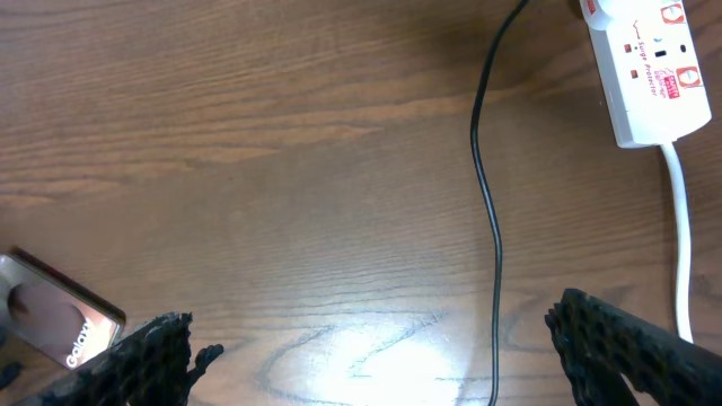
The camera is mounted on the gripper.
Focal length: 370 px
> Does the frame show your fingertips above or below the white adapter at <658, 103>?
In the frame, the fingertips are below the white adapter at <658, 103>.
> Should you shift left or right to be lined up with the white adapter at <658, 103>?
Going by the photo, right.
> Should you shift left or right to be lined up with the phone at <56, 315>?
Going by the photo, left.
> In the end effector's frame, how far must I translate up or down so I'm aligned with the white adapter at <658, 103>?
Move 2 centimetres up.
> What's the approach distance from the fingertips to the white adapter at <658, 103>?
Roughly 23 centimetres.
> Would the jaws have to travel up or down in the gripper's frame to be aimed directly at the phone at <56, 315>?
The gripper should go down.
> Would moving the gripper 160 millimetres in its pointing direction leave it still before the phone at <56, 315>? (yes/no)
yes
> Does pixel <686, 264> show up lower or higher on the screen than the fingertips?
Pixel <686, 264> is higher in the photo.
